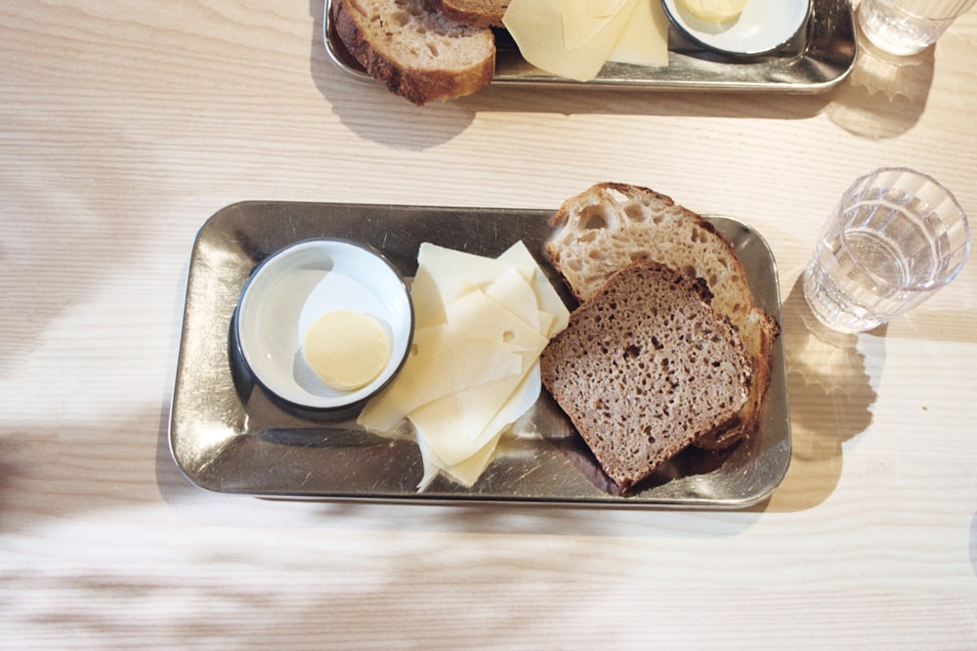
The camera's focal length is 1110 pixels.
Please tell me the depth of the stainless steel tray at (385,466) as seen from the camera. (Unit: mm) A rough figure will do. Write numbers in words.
four hundred eighty-two millimetres
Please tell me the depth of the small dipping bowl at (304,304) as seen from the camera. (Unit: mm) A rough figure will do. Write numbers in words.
five hundred four millimetres
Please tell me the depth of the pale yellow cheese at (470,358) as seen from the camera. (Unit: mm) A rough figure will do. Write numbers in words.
four hundred ninety-three millimetres
